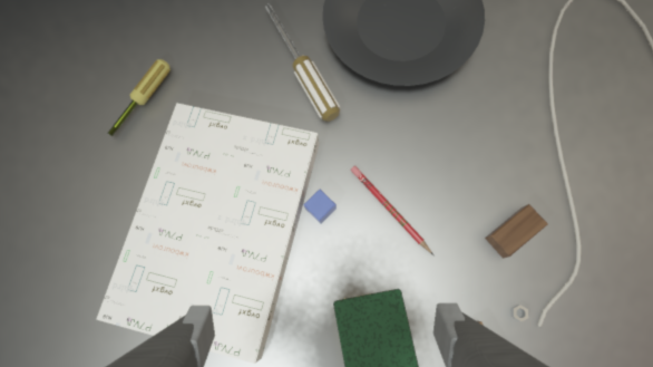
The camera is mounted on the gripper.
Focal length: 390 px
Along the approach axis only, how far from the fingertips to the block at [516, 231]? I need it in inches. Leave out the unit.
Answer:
8
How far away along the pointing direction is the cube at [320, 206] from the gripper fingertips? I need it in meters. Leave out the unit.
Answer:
0.24
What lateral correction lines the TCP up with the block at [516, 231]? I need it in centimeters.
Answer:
right by 18
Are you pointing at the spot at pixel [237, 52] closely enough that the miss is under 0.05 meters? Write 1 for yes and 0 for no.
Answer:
0
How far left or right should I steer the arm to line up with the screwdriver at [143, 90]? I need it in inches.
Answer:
left by 8
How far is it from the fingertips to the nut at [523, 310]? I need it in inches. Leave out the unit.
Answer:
12
